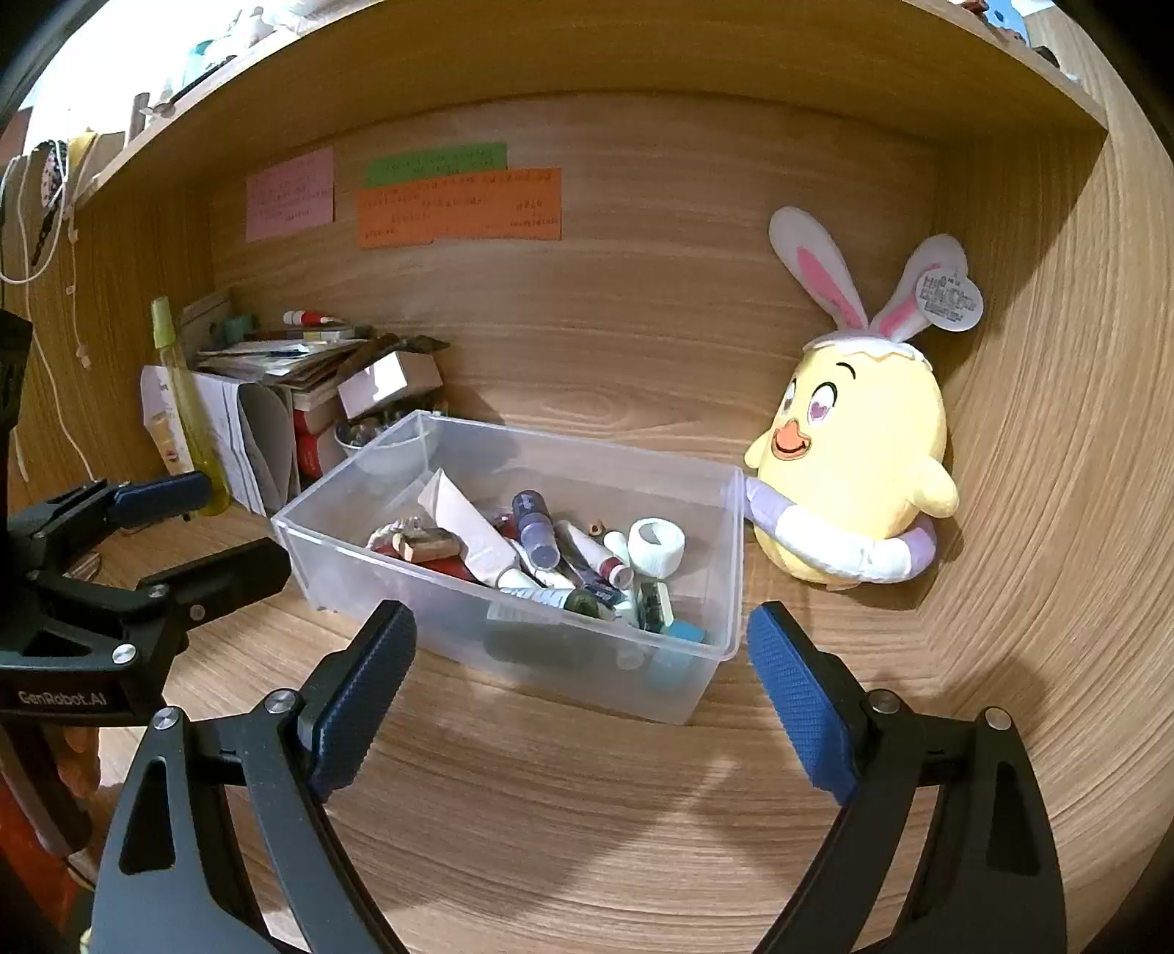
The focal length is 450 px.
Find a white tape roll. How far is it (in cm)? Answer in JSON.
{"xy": [654, 541], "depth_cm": 31.9}
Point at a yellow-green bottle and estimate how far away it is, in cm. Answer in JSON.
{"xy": [193, 419], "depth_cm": 30.3}
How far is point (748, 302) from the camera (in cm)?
33.4
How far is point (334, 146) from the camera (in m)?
0.310
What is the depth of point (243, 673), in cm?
21.2
